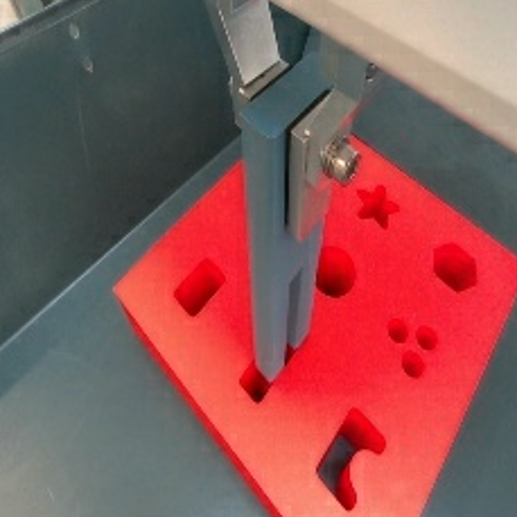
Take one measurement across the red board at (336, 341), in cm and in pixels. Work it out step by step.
Physical span ≈ 23.2 cm
Edge pixels: (228, 450), (461, 217)
Span in pixels = √((461 - 228)² + (450 - 217)²) = 330 px
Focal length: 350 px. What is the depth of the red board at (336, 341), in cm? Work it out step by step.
Depth = focal length · physical span / span in pixels = 350 · 23.2 / 330 = 24.6 cm
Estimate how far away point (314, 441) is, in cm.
21.6
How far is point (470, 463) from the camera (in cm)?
25.8
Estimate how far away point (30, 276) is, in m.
0.29
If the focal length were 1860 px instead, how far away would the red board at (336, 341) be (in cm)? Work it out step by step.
Depth = focal length · physical span / span in pixels = 1860 · 23.2 / 330 = 130.8 cm
